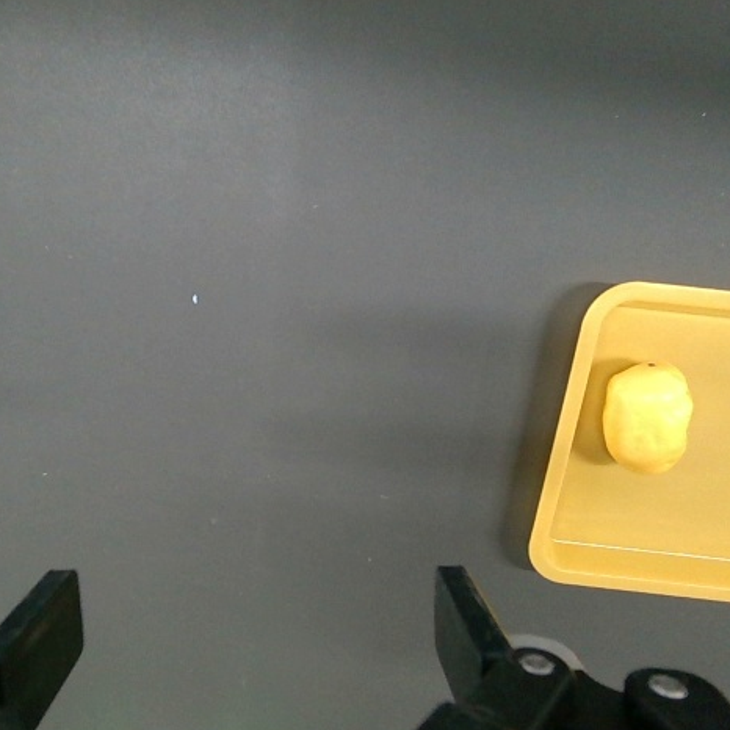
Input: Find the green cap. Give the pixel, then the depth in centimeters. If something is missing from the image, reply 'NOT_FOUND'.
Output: NOT_FOUND
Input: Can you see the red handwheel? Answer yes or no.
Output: No.
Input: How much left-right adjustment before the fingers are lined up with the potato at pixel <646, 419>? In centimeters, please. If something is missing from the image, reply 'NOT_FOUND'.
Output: That's 27.2 cm right.
